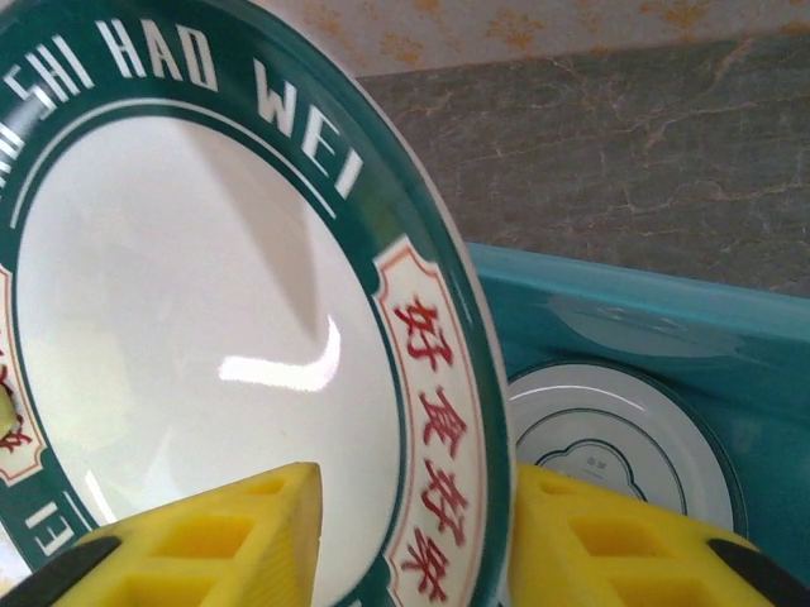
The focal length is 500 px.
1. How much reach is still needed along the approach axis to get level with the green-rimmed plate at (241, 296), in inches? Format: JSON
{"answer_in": 1.5}
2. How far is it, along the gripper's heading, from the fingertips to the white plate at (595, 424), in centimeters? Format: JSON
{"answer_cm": 19.3}
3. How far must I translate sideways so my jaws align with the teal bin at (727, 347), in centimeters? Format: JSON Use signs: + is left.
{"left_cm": -12.2}
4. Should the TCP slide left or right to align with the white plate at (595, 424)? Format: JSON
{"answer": "right"}
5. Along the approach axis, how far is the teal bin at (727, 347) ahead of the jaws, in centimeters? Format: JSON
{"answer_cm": 9.4}
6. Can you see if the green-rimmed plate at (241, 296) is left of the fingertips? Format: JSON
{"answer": true}
